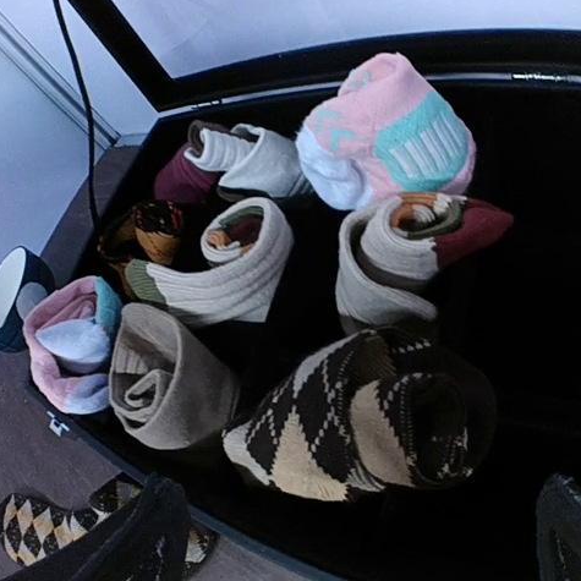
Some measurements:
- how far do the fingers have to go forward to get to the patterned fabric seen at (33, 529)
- 0.073 m.
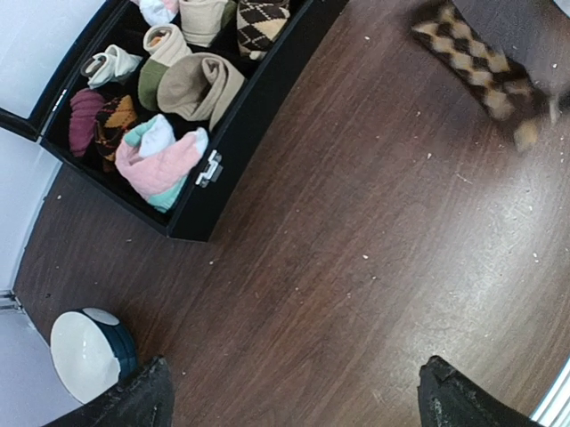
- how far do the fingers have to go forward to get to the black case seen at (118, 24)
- 0.292 m.
